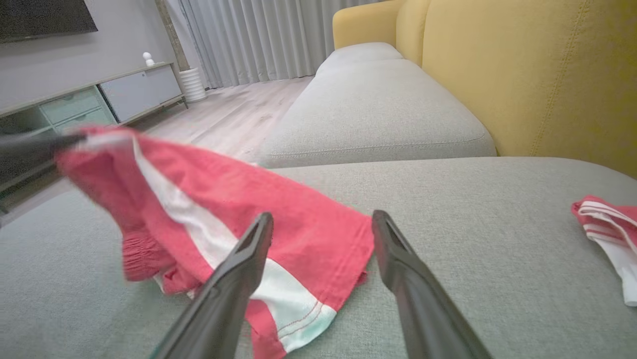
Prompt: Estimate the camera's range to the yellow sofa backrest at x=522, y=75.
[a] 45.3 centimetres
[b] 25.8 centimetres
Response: a

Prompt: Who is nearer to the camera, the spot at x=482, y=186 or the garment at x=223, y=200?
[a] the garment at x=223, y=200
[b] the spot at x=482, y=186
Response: a

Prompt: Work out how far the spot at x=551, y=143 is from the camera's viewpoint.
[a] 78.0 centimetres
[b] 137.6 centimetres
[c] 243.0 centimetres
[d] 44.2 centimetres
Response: d

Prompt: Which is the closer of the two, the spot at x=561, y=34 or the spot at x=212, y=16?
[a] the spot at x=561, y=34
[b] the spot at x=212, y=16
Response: a

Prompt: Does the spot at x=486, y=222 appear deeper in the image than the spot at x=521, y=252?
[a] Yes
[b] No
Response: a

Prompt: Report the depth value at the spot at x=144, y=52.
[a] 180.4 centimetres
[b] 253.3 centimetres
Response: b

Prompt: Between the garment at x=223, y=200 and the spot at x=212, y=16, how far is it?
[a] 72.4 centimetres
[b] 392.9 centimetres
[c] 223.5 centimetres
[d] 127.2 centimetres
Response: b

